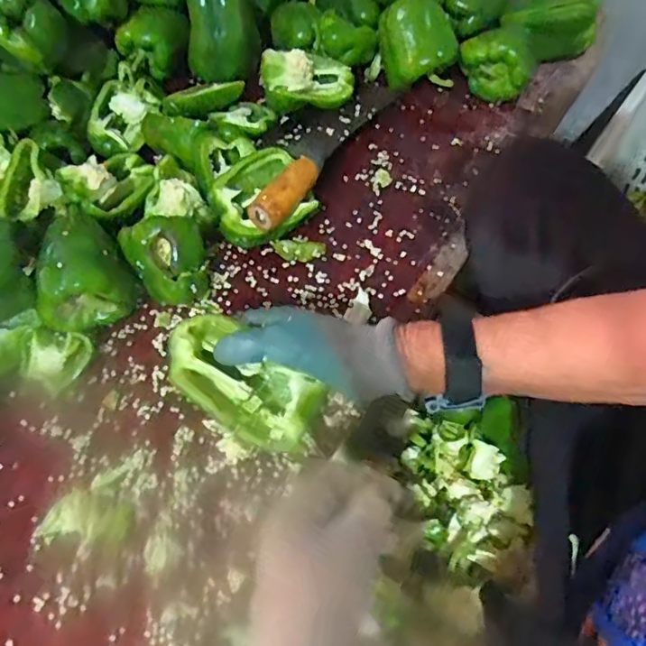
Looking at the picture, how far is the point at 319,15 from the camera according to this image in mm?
595

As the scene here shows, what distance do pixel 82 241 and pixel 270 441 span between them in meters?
0.231

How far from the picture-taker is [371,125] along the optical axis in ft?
1.956

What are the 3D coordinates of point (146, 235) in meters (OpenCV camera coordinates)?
(-0.153, -0.075, 0.468)

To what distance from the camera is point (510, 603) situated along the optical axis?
414 millimetres

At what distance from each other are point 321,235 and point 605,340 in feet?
0.952

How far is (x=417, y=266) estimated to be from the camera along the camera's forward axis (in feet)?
1.708

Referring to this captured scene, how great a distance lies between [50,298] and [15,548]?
0.630ft

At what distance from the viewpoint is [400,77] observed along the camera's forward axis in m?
0.604

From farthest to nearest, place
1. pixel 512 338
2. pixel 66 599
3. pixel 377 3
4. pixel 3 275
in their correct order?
pixel 377 3, pixel 3 275, pixel 66 599, pixel 512 338

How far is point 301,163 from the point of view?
0.511 meters

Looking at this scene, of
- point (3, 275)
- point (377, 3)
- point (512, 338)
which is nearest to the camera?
point (512, 338)

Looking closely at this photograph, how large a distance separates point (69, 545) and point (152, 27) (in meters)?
0.515

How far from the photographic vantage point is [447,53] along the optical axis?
1.899 ft

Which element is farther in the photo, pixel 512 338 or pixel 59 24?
pixel 59 24

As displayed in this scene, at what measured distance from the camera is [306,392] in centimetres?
41.4

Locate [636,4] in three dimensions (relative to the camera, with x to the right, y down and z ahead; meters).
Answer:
(0.455, -0.461, 0.784)

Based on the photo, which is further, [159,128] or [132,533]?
[159,128]

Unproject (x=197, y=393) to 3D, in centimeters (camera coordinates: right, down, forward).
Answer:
(-9.1, 5.1, 39.1)

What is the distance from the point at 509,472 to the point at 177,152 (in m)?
0.468

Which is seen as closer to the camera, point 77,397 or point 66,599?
point 66,599

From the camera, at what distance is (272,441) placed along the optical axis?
0.404 metres

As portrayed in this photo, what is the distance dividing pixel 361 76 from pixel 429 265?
0.244 metres
